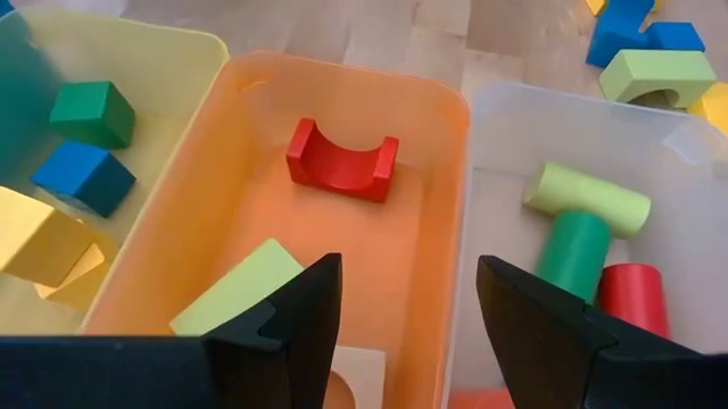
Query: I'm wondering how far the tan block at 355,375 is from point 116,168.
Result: 17.8 cm
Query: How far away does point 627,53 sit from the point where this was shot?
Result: 25.8 cm
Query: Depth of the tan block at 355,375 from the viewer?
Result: 15.9 cm
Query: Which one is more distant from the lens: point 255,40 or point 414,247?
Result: point 255,40
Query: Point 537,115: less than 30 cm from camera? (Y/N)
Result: Y
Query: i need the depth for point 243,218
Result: 22.0 cm
